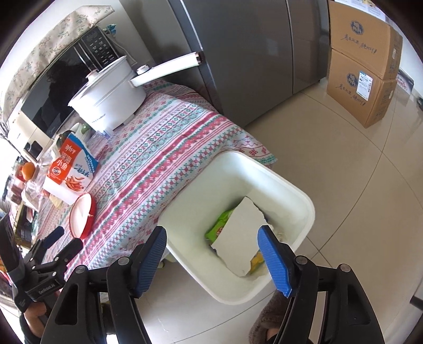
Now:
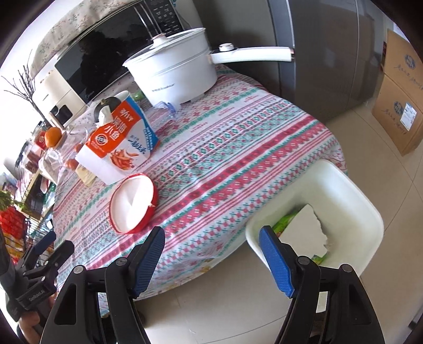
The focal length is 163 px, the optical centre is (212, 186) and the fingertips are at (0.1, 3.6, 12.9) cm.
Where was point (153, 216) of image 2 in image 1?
[93, 223]
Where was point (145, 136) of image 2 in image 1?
[87, 162]
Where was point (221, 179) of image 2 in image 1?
[131, 188]
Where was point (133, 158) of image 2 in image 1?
[81, 181]
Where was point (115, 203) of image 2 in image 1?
[72, 218]
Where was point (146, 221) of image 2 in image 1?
[89, 228]
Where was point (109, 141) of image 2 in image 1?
[62, 171]
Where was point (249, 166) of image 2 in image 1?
[149, 173]
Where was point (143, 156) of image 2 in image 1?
[87, 179]
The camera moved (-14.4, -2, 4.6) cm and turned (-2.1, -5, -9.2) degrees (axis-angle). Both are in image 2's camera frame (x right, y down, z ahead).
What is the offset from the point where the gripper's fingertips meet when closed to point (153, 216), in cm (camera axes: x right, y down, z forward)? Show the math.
In image 1: (93, 223)
Lens distortion: too large to triangulate
Depth ≈ 25.9 cm
Right of the camera ≈ -10.0 cm
Down from the camera ≈ 5.1 cm
Offset = (right, down, depth) − fingertips = (-10.0, 5.1, 25.9) − (0.1, 3.6, 12.9) = (-10.1, 1.5, 13.0) cm
Would the fingertips close on that exact spot? no
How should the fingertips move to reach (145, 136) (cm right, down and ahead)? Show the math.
In image 1: (87, 162)
Lens distortion: too large to triangulate
Depth ≈ 30.6 cm
Right of the camera ≈ -14.0 cm
Down from the camera ≈ -10.4 cm
Offset = (right, down, depth) − fingertips = (-14.0, -10.4, 30.6) − (0.1, 3.6, 12.9) = (-14.1, -14.0, 17.7) cm
Would the fingertips close on that exact spot? no
